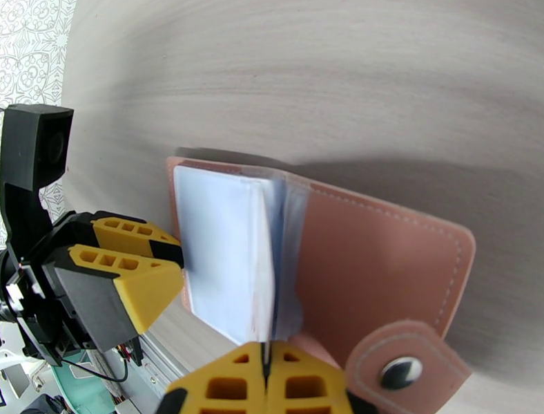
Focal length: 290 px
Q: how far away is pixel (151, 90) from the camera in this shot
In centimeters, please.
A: 17.4 cm.
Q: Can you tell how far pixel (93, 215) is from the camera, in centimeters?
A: 16.6 cm.
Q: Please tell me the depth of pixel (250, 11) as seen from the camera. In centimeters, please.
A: 11.0 cm.
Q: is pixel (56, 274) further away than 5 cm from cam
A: Yes.
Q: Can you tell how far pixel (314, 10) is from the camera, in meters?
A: 0.092 m.
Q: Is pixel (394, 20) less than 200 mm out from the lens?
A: Yes.
